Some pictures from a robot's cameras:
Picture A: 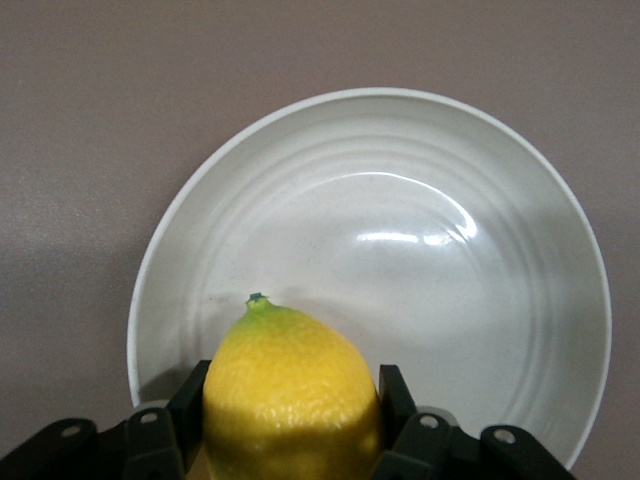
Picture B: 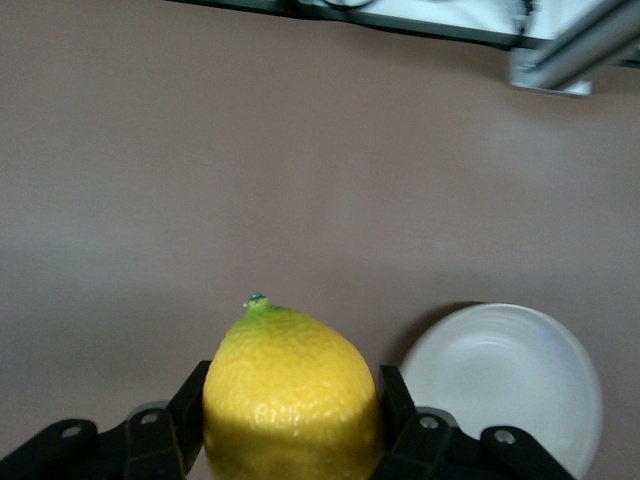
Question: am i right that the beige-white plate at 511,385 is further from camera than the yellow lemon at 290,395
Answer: yes

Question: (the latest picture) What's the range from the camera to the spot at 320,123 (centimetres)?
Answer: 36.7 centimetres

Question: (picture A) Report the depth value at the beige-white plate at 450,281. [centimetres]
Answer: 17.6 centimetres

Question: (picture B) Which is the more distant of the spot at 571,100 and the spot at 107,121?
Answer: the spot at 571,100

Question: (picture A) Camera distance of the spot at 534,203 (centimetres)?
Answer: 16.9 centimetres

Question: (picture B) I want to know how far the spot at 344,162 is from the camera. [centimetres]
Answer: 36.8 centimetres

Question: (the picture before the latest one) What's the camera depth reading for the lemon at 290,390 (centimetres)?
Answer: 11.6 centimetres

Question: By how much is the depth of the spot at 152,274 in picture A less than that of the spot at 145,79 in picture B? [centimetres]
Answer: 21.4 centimetres

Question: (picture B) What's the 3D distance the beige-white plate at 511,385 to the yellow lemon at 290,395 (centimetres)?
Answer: 33.1 centimetres

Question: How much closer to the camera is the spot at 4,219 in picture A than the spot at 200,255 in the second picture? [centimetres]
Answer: 19.8 centimetres

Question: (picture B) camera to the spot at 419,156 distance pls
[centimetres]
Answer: 37.7 centimetres

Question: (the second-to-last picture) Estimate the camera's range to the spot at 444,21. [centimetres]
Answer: 18.0 centimetres

